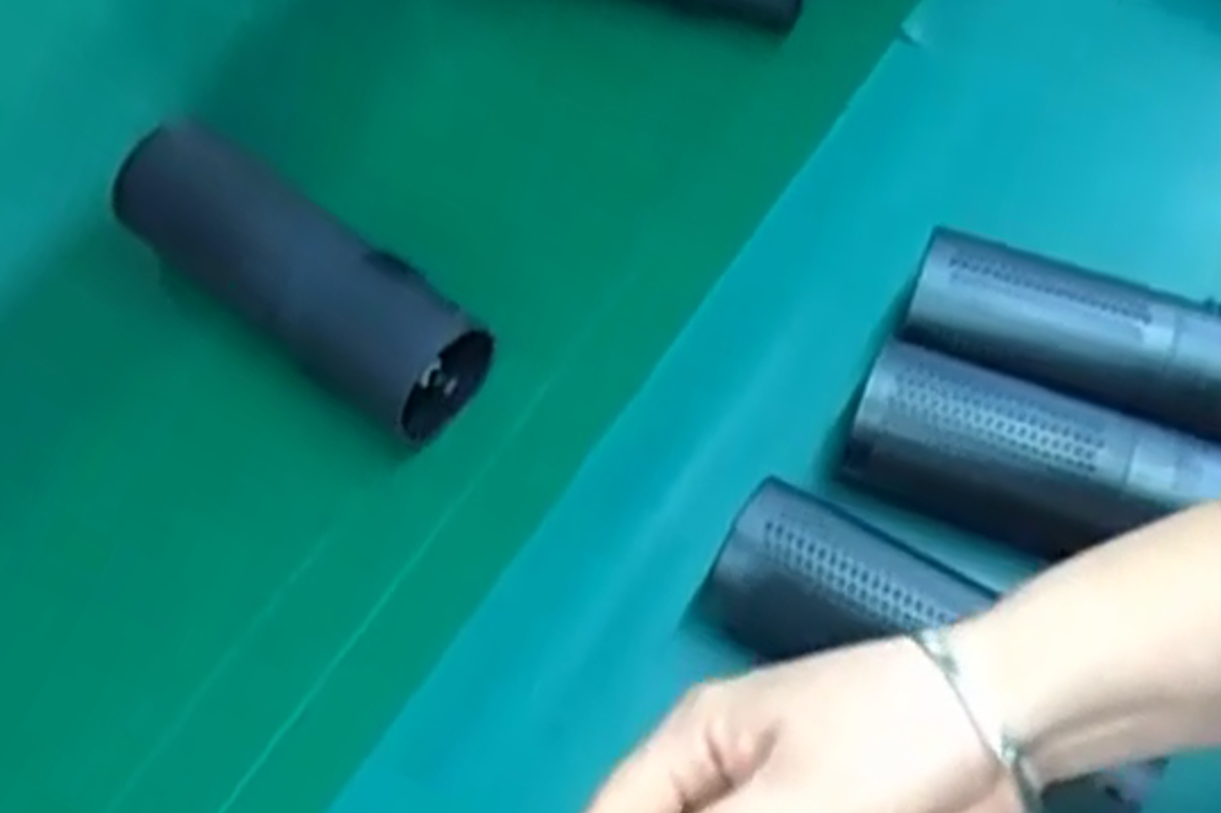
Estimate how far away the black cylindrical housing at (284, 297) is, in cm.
59.1
